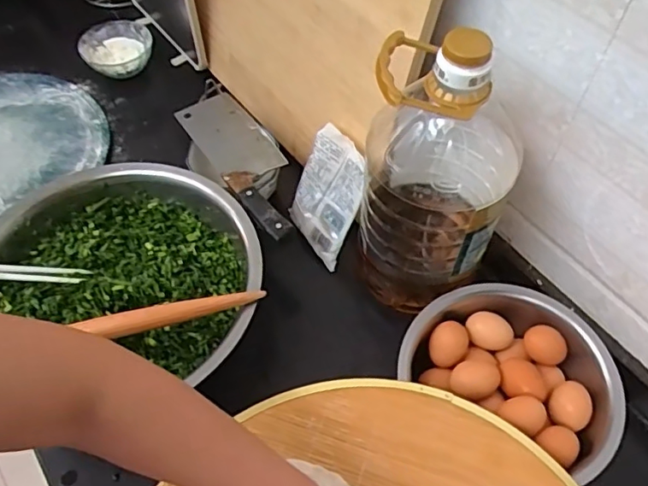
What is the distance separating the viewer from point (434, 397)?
543 mm

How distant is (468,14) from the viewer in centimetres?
58.8

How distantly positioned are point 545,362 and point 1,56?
3.628ft

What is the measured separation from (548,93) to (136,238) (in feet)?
1.674

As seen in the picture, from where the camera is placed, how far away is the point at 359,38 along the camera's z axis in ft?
2.176

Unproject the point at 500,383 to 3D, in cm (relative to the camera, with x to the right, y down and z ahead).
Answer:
(19.6, 15.6, 60.2)

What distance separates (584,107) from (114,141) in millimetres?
679

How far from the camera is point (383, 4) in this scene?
0.609 metres

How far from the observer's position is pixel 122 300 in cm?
65.3

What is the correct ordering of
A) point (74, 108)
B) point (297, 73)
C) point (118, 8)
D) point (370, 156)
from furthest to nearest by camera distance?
point (118, 8), point (74, 108), point (297, 73), point (370, 156)

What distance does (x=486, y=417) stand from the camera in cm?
53.6

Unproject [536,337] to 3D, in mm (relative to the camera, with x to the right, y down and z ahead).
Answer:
(246, 110, 629)

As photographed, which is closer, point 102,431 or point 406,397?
point 102,431

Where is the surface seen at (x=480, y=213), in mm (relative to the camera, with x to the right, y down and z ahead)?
(155, -29, 542)

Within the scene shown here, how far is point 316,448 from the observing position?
0.515 m

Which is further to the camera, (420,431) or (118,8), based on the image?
(118,8)

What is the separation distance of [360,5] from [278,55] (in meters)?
0.208

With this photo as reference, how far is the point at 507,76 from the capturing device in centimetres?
58.4

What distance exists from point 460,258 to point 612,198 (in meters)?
0.162

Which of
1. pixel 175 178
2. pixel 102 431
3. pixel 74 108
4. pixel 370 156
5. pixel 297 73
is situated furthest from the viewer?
pixel 74 108

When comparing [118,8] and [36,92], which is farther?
[118,8]

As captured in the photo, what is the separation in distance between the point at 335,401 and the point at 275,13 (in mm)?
536

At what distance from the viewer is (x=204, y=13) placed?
89.7 centimetres
